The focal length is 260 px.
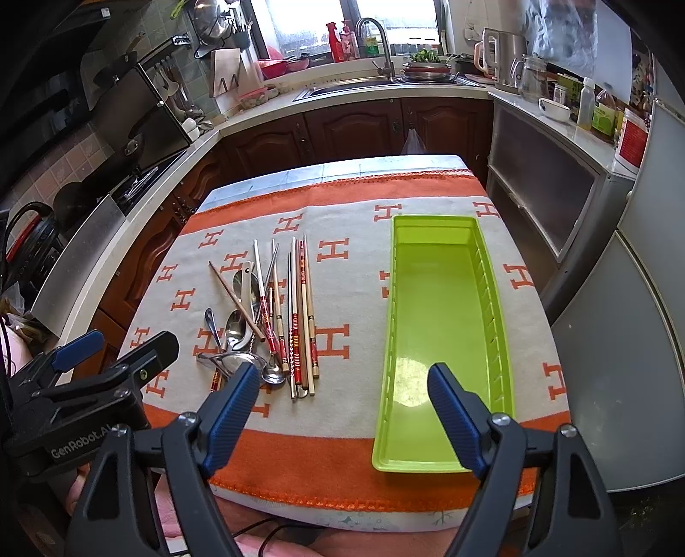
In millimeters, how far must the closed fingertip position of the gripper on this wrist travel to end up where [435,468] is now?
134

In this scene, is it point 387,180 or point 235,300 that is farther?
point 387,180

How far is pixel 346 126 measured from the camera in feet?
2.78

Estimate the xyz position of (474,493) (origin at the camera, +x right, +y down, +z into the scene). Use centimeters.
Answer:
(12.0, 18.2, 16.6)

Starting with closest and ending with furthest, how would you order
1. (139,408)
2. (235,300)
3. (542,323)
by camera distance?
(139,408) → (542,323) → (235,300)

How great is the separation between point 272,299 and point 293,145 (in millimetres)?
826

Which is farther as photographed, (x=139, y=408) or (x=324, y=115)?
(x=324, y=115)

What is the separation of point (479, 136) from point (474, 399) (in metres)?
1.13

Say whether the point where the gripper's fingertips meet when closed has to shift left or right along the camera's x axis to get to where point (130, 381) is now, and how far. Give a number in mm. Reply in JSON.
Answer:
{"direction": "left", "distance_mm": 92}

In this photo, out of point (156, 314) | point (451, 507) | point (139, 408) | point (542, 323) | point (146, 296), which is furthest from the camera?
point (146, 296)

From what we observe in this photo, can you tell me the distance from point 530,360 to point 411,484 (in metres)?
0.18

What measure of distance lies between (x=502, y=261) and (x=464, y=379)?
183mm

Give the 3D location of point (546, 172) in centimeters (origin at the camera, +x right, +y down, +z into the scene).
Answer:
(58.8, -35.5, 52.6)

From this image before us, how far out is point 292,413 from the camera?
0.825 feet

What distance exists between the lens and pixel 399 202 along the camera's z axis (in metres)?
0.43

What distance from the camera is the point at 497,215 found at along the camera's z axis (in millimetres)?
374

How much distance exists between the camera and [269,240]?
43.2 centimetres

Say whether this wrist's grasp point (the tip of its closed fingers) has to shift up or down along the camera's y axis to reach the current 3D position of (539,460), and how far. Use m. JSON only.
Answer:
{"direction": "down", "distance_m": 0.019}

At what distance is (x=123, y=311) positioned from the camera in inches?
17.45

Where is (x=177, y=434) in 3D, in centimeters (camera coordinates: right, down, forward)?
(-5.4, 4.5, 6.4)

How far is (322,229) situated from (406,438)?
1.089ft

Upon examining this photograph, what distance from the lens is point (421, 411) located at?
0.750 ft

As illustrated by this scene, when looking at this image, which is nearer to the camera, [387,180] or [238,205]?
[387,180]

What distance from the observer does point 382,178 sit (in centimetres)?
48.7

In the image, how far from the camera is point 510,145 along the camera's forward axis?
67.3cm

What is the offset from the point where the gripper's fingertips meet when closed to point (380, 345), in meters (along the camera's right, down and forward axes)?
(0.040, 0.019, 0.153)

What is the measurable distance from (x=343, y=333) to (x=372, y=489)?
0.17m
